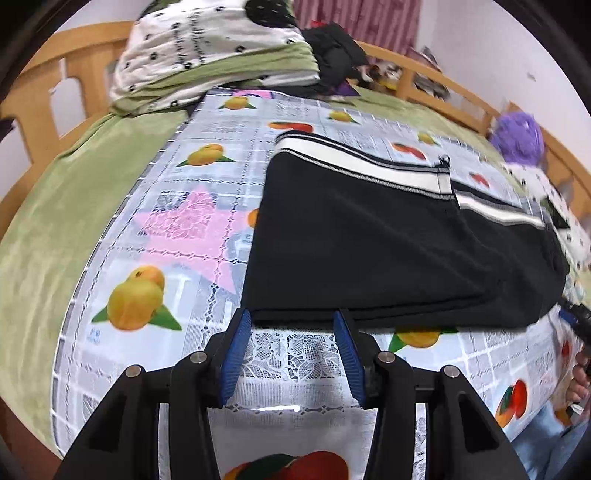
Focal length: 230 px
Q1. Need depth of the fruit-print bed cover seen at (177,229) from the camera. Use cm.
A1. Approximately 20.8 cm.

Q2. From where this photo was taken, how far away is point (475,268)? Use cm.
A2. Approximately 18.3 cm.

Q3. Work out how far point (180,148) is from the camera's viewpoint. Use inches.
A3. Approximately 12.2 in.

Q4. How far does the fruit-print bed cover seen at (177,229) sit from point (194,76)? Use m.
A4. Approximately 0.514 m.

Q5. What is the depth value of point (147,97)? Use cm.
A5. Approximately 43.0 cm.

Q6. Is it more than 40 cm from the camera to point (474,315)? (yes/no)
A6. No.

